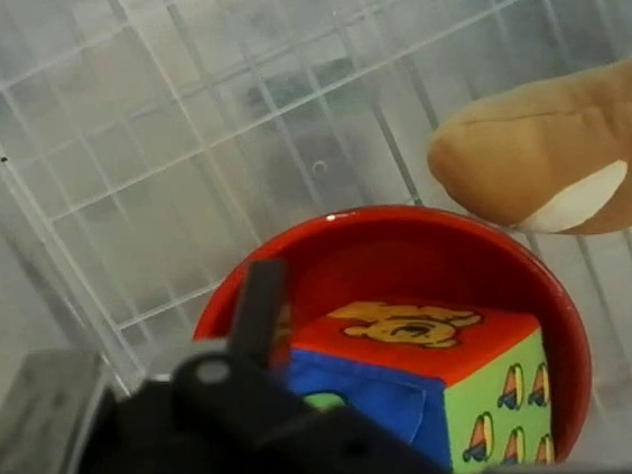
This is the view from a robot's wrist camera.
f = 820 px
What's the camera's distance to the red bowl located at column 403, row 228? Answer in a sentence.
Seen from the camera, the red bowl located at column 403, row 228 lies at a depth of 328 millimeters.

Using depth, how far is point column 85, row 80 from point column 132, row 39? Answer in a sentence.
The direct distance between point column 85, row 80 and point column 132, row 39 works out to 28 millimeters.

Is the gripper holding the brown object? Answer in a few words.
No, it isn't touching it.

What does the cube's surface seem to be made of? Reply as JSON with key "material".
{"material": "fabric"}

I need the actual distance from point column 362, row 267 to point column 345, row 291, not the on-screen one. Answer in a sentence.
The vector from point column 362, row 267 to point column 345, row 291 has a length of 14 millimeters.

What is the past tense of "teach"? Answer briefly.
Taught

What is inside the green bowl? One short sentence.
The bowl is red, not green, and it holds a colourful cube with pictures on it.

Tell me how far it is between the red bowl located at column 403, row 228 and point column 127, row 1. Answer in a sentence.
The red bowl located at column 403, row 228 and point column 127, row 1 sit about 147 millimeters from each other.

